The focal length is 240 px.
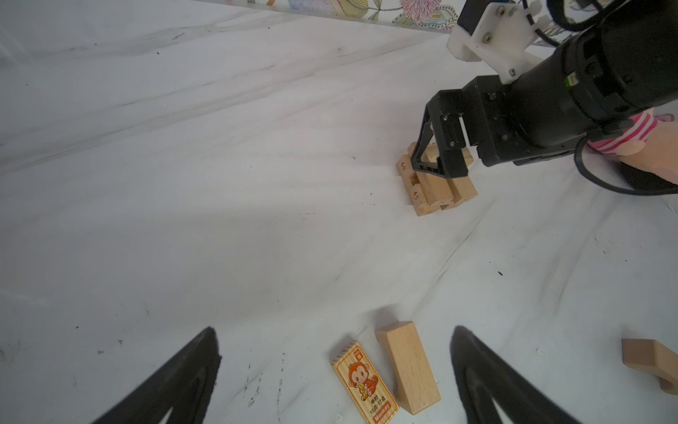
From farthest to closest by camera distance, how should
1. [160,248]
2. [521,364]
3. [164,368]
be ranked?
[521,364]
[160,248]
[164,368]

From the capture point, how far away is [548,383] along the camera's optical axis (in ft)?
0.826

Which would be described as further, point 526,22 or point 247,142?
point 247,142

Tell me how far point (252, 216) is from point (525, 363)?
0.329m

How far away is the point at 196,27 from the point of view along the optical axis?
351 millimetres

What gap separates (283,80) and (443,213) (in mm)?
283

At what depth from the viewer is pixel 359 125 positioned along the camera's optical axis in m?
0.339

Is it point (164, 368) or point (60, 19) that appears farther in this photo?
point (60, 19)

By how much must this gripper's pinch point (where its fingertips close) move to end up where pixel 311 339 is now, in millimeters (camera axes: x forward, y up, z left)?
(128, -66, 22)

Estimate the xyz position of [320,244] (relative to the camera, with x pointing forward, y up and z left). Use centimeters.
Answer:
(26.0, -4.0, 1.7)

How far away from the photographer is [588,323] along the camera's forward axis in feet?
0.952

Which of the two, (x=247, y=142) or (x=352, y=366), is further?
(x=247, y=142)

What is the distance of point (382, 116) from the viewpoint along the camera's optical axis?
35.7cm

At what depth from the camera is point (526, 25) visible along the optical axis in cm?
19.1

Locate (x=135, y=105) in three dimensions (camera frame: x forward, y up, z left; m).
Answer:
(0.279, 0.110, 0.236)

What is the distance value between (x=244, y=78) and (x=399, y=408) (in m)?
0.401

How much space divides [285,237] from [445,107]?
0.623ft

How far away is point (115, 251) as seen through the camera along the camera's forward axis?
217mm

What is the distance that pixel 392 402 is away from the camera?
8.00 inches

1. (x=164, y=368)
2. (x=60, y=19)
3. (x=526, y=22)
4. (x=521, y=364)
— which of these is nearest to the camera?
(x=164, y=368)

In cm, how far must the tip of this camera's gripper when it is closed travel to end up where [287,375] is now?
14.9

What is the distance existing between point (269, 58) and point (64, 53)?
0.242 m

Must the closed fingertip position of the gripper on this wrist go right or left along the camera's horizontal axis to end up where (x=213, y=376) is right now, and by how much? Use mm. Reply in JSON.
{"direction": "left", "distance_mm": 46}

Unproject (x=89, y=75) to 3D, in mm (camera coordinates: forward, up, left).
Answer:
(282, 145, 293)

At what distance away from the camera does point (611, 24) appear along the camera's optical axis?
0.438 feet

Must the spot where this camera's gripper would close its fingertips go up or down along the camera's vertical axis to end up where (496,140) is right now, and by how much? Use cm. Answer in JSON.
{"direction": "up", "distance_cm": 9.8}

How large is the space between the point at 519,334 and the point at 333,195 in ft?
0.843
